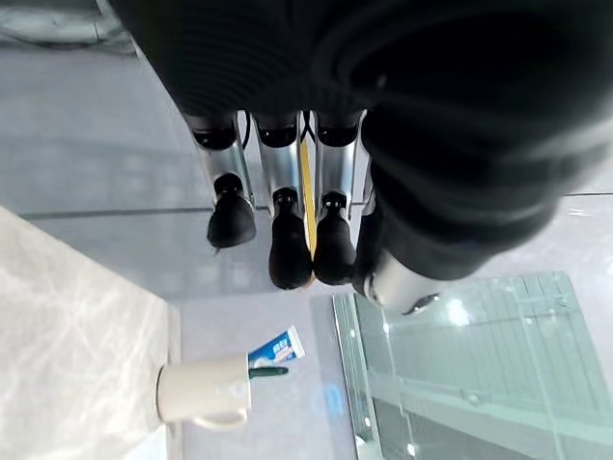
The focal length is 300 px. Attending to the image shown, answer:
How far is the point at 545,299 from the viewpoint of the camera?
0.748 metres

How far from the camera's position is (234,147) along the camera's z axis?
5.11 inches

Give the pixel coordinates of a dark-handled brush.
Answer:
[266, 371]

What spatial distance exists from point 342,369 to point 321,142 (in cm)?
55.6

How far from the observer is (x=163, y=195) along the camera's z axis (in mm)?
640

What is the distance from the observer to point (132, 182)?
63.5 centimetres

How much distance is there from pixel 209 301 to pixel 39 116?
52.0 centimetres

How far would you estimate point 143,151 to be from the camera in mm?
667

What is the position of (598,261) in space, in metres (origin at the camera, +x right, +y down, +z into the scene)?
(0.818, 0.088, 0.827)

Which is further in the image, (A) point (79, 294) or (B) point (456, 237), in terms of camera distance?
(A) point (79, 294)

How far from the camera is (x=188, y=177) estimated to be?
66.9 cm

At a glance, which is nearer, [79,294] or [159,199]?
[79,294]

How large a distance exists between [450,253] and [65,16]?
0.931 m

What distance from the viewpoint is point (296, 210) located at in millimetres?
146

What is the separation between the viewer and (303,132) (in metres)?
0.152

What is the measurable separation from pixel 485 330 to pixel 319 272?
71.5 centimetres

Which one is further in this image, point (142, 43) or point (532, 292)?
point (532, 292)

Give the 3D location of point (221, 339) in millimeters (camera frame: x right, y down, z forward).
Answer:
(-159, 206, 555)
